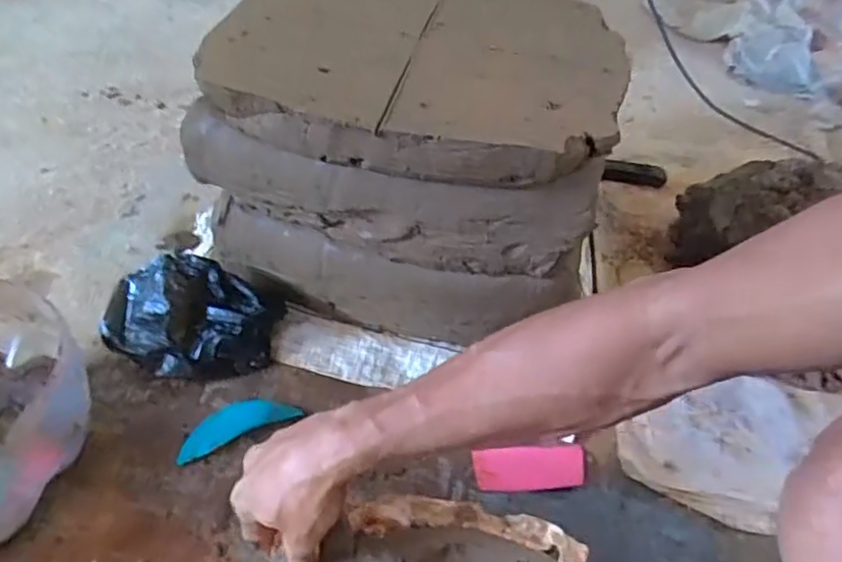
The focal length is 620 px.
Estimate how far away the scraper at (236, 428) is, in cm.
62.6
